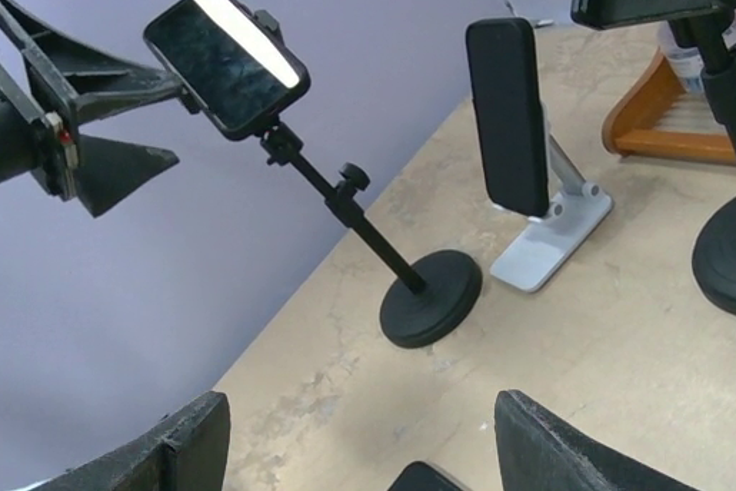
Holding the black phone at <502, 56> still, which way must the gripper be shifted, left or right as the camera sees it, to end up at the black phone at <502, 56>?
Right.
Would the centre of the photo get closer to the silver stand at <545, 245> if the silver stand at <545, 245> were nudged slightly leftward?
Yes.
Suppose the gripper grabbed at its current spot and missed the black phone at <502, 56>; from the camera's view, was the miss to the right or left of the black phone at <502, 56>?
Left.
